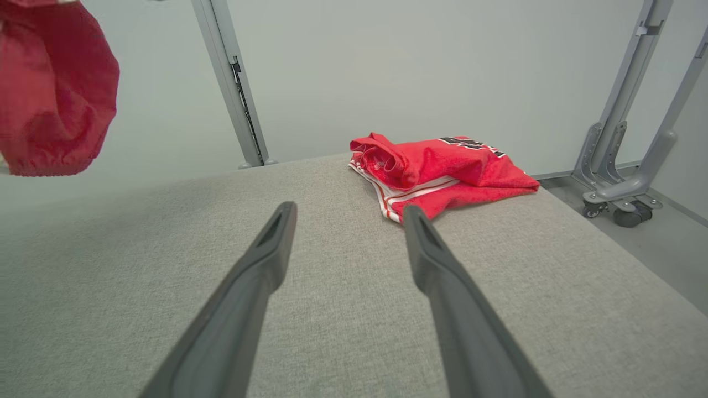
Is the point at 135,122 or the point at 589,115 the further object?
the point at 589,115

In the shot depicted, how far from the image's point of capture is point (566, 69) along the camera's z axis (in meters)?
0.70

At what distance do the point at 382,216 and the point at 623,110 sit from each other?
2.897 ft

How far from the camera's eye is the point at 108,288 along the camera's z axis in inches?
9.47

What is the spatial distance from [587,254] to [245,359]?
0.31 m

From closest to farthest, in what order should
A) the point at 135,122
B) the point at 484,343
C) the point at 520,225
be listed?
the point at 484,343
the point at 520,225
the point at 135,122

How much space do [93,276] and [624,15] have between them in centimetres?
115.5

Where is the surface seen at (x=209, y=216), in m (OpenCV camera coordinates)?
(-0.170, 0.026, 0.321)

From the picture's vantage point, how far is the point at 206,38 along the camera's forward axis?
1.854ft

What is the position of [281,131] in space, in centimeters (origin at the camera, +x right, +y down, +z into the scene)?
(-18.3, -16.6, 69.6)

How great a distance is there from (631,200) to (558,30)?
0.51 m

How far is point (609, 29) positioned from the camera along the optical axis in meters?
0.65

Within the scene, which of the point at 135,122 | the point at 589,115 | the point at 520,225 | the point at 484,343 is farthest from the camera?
the point at 589,115

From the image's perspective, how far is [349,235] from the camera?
0.902 ft

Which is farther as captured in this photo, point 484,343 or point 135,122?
point 135,122

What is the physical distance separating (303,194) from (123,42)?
1.837 ft

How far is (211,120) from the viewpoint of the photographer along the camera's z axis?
2.148 feet

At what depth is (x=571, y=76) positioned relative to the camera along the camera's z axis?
28.01 inches

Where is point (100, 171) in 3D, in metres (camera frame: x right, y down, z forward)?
(-0.658, -0.063, 0.683)

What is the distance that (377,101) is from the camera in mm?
687

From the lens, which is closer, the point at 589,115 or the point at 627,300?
the point at 627,300

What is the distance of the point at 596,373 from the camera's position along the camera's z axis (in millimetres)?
164

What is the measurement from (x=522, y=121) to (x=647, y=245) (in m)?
0.45
